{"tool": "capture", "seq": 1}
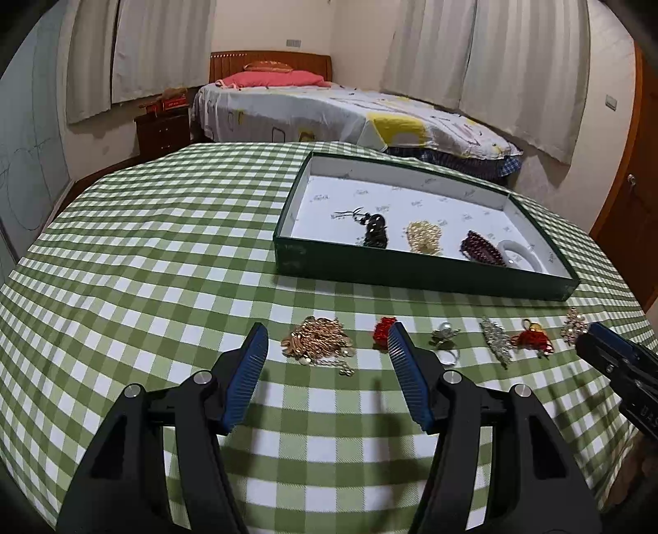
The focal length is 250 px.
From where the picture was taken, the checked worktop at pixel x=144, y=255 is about 19.2 centimetres away.
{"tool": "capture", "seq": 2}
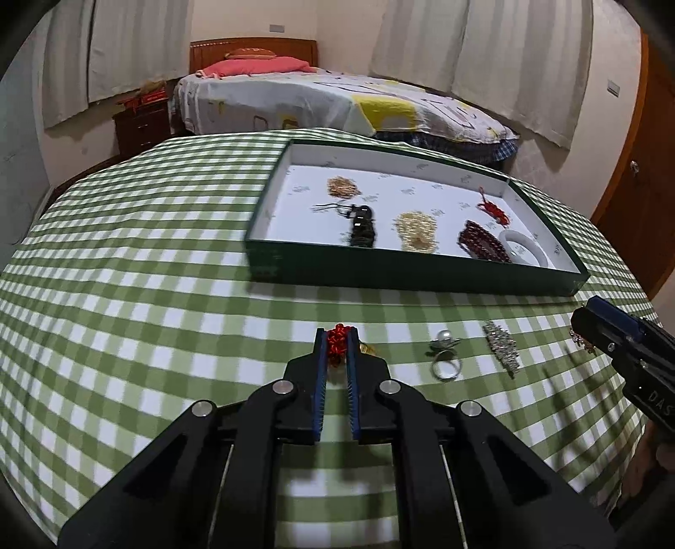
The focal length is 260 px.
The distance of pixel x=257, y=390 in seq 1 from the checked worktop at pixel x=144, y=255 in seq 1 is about 16.9 centimetres.
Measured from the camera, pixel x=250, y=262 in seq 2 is 15.8 centimetres away.
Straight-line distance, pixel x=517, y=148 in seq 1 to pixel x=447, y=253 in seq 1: 163.7 centimetres.
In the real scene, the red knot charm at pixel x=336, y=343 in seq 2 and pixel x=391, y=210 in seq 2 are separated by 17.2 centimetres, point to point.
